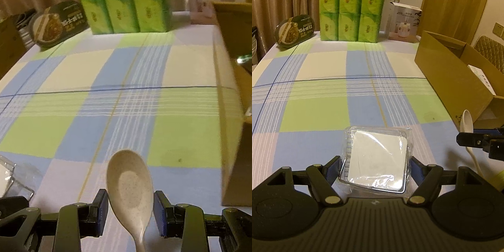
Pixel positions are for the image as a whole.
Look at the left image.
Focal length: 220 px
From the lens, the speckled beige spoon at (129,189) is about 5.4 in away.
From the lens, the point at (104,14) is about 23.4 in away.
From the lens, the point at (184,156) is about 11.0 in away.
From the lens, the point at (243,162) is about 6.2 in away.
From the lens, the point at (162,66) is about 17.5 in away.
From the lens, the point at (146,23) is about 22.4 in away.
